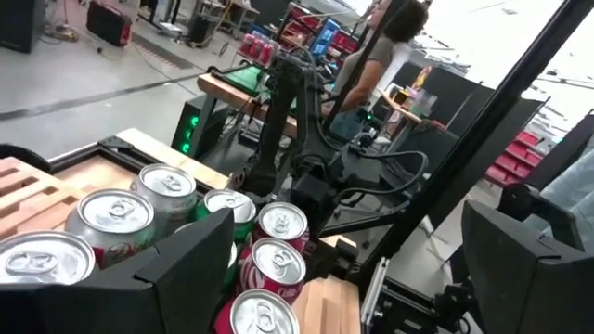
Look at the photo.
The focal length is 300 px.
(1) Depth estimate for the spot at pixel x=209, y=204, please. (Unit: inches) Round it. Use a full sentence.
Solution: From the lens, the spot at pixel x=209, y=204 is about 12 in away.
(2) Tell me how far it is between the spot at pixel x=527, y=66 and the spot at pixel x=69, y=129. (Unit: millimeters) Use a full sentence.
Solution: The actual distance between the spot at pixel x=527, y=66 and the spot at pixel x=69, y=129 is close to 2612 mm.
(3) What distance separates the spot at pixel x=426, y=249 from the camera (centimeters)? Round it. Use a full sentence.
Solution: Looking through the camera, the spot at pixel x=426, y=249 is about 314 cm away.
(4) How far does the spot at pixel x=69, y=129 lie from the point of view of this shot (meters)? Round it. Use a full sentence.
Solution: The range from the camera to the spot at pixel x=69, y=129 is 2.14 m.
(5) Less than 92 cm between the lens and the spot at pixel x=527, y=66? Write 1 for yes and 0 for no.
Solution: 1
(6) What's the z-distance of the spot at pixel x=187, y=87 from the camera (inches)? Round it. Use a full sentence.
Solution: The spot at pixel x=187, y=87 lies at roughly 155 in from the camera.
